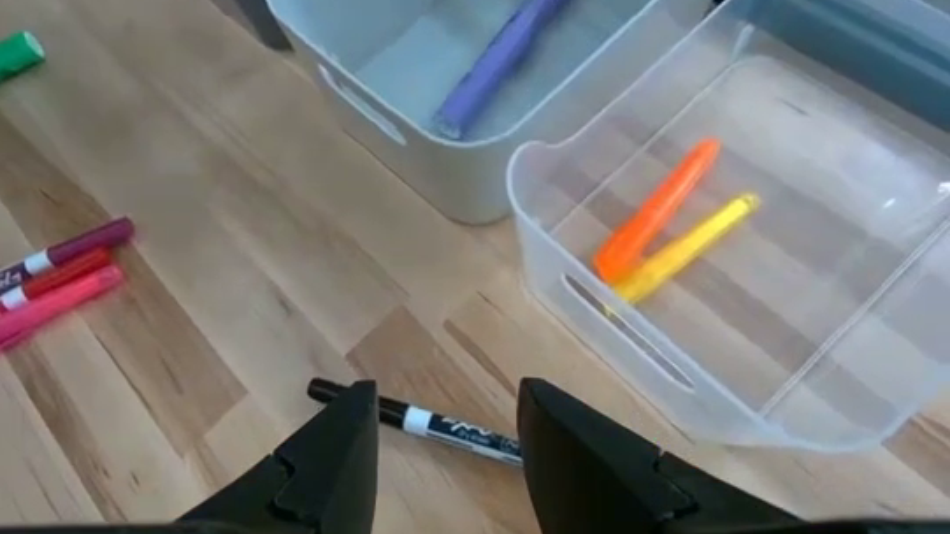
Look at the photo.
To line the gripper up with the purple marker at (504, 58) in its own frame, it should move 4 cm to the right and 7 cm up.
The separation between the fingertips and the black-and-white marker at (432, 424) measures 14 cm.
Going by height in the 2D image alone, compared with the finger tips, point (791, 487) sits lower.
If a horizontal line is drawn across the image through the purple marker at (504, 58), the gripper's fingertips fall below it.
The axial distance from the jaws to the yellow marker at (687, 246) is 15 cm.
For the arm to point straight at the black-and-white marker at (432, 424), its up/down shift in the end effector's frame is 8 cm down.
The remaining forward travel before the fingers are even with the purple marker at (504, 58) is 23 cm.
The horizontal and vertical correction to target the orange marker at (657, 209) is 11 cm to the right and 0 cm up.
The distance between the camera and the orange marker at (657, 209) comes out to 26 cm.
